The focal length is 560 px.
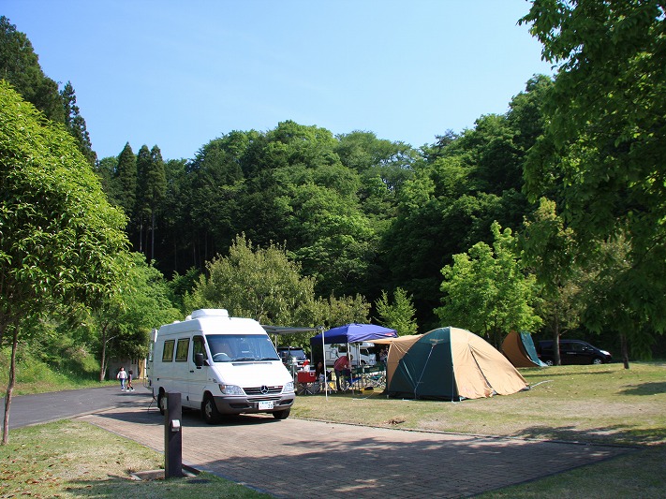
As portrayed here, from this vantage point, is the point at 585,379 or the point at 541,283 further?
the point at 585,379

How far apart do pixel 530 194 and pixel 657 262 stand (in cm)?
202

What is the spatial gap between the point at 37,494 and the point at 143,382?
3468 cm

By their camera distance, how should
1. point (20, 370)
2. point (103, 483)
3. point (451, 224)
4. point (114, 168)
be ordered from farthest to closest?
point (114, 168) → point (451, 224) → point (20, 370) → point (103, 483)

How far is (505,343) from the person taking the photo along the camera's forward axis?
2966 cm

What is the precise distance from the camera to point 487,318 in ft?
83.2

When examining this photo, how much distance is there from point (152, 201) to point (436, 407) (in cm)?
5914

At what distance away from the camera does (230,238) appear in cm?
5867

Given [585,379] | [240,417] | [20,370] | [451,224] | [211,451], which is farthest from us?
[451,224]

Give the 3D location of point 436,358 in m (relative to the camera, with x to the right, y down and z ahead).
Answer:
(3.18, 3.35, 17.06)

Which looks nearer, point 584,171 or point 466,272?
point 584,171

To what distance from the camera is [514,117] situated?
46.8m

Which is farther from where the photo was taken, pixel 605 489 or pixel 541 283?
pixel 541 283

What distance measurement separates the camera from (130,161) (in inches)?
2651

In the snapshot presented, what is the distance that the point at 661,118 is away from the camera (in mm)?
6906

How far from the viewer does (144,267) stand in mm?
48852

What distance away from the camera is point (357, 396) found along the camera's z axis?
19.2 m

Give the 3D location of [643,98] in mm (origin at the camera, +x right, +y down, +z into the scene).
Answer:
(3959, -1926, 6990)

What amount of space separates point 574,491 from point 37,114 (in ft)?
29.1

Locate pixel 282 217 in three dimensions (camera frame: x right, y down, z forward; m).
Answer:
(-5.15, -3.25, 56.92)

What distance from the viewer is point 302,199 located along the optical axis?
58.4 meters

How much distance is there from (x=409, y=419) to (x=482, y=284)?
573 inches

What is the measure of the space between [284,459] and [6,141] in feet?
19.3
